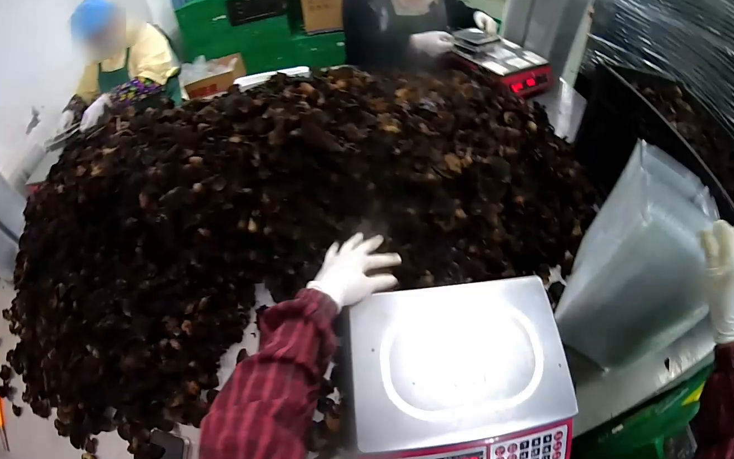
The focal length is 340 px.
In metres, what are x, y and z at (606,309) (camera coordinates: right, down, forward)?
(0.342, 0.106, 0.388)

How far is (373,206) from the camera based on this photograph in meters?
0.576

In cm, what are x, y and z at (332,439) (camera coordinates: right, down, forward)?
(-5.3, 31.1, 43.8)

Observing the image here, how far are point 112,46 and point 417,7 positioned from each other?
1264 mm

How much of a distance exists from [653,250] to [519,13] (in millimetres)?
1119

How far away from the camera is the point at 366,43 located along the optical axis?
1.103 meters

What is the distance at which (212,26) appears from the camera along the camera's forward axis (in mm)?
2044

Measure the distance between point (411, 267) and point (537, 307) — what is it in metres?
0.217

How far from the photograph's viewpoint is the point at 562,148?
70.0 cm

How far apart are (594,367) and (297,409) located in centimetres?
50.6

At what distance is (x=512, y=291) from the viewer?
46.4 cm

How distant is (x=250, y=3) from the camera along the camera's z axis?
1.936 metres

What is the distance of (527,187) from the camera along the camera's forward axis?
24.05 inches

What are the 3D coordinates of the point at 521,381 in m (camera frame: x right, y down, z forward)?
(0.201, 0.193, 0.377)

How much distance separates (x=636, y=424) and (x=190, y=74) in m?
2.695

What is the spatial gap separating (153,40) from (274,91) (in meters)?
1.015

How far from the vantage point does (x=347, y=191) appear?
0.595m

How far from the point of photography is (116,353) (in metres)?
0.481
